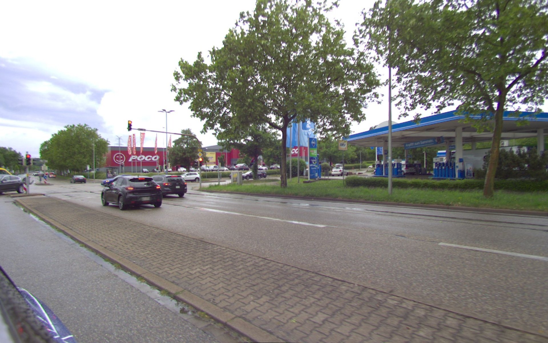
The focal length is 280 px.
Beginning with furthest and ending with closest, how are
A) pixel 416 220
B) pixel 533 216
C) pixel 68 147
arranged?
pixel 68 147 > pixel 533 216 > pixel 416 220

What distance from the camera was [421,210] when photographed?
1146cm

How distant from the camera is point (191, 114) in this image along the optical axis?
18775mm

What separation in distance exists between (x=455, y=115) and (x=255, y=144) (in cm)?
2031

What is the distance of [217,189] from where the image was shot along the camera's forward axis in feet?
79.2

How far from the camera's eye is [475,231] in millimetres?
7203

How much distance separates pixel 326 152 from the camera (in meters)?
57.3

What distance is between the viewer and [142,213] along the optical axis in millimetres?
11446

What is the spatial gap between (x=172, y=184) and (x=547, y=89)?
20.0m

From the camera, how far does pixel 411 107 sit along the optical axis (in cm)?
1569

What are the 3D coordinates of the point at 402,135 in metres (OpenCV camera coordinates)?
(14.71, -3.83, 31.64)

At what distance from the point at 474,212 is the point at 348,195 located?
582 cm

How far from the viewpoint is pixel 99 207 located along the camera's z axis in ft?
43.9

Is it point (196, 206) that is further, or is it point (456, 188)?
point (456, 188)

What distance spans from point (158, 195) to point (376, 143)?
114ft

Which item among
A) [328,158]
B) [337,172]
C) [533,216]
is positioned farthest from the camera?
[328,158]

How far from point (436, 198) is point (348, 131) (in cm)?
847

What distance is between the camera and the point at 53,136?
71289 mm

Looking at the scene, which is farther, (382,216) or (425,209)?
(425,209)

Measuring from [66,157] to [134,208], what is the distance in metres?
75.5

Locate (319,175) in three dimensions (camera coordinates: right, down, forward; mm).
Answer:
(5015, 480, 28825)

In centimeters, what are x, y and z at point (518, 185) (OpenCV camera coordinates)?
(1296, 78, 1486)
